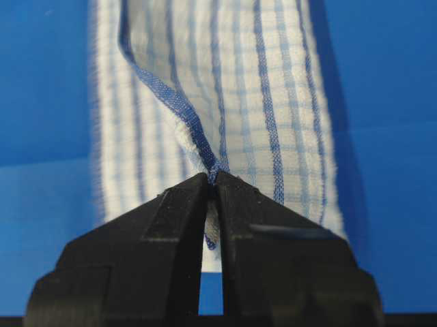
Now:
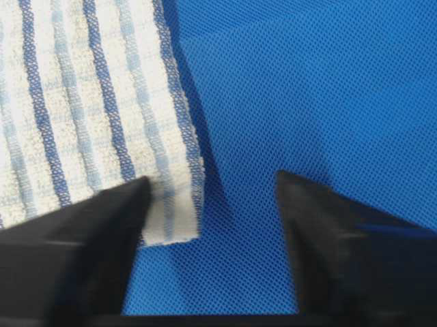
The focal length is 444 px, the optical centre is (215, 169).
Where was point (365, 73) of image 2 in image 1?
out of view
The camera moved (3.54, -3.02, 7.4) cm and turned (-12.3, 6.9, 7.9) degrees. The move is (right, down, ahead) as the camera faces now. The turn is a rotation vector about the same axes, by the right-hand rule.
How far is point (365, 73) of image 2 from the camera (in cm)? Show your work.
In image 1: out of view, so can't triangulate
Depth by eye ~ 17.1 cm
